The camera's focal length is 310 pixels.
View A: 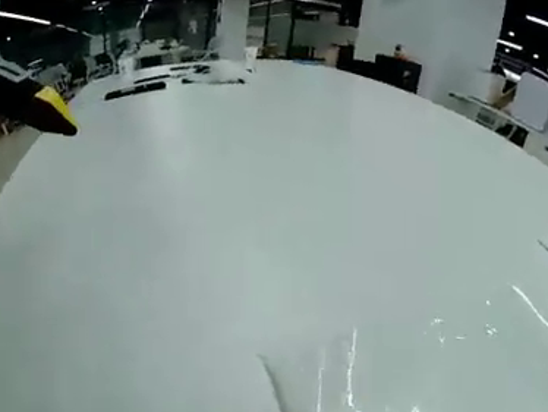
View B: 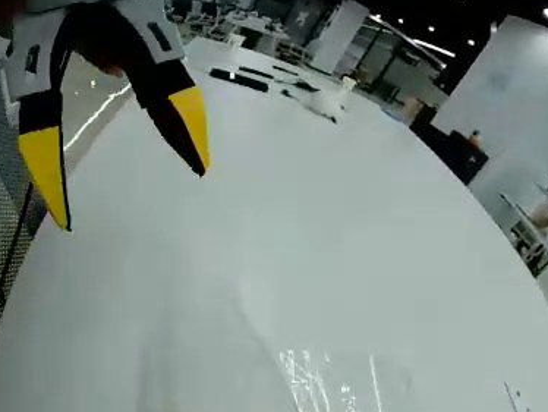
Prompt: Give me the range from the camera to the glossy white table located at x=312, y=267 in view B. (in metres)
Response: 0.325

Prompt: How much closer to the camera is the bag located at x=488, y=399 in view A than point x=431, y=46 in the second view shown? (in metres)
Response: 4.620

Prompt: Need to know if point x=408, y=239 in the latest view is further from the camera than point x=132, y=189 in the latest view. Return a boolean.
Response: true

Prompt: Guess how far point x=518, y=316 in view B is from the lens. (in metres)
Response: 0.482

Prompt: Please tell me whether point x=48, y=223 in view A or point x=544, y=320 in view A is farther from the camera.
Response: point x=48, y=223 in view A

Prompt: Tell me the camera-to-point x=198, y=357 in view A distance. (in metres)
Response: 0.138

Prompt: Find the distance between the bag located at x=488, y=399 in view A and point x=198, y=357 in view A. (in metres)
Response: 0.163

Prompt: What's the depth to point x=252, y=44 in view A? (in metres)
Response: 5.429

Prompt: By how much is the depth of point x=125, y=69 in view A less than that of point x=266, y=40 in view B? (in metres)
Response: 3.368

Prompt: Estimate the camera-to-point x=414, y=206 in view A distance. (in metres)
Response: 0.290

